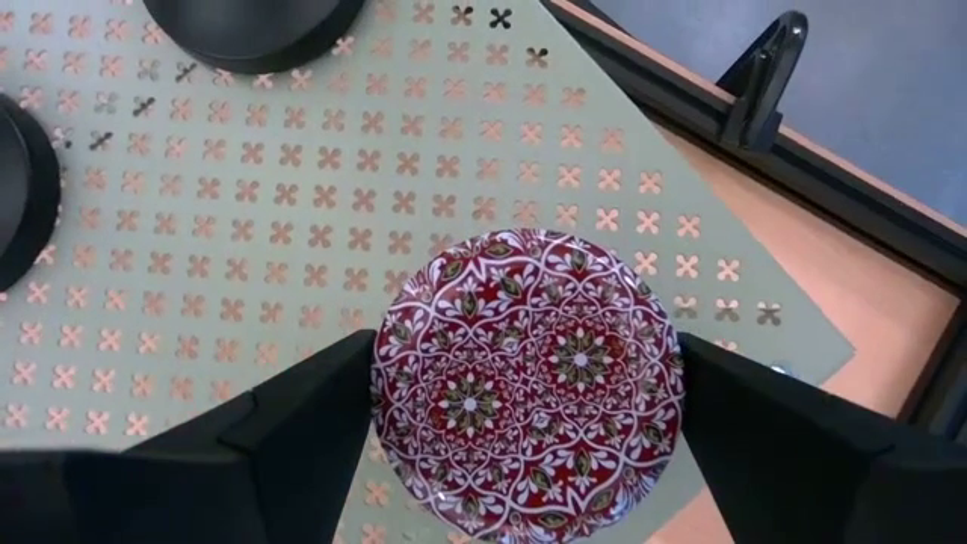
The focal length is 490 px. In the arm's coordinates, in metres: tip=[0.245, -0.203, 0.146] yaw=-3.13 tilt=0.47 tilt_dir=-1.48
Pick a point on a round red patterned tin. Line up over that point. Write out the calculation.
Round red patterned tin: at (526, 377)
Where the gripper would land: (529, 352)
Error right in the picture ~ -0.002 m
Error up in the picture ~ -0.003 m
Picture right, in the arm's axes = (cos(yaw), sin(yaw)) = (cos(-3.13), sin(-3.13)) = (-1.000, -0.012)
Picture up, in the arm's axes = (-sin(yaw), cos(yaw)) = (0.012, -1.000)
Move = error right * picture right + error up * picture up = -0.002 * (-1.000, -0.012) + (-0.003) * (0.012, -1.000) = (0.002, 0.003) m
Goal = tip + move = (0.245, -0.203) + (0.002, 0.003) = (0.247, -0.200) m
Length of the move = sqrt(0.002**2 + 0.003**2) = 0.004 m
Already lined up (within 0.02 m)? 0.004 < 0.02, so yes
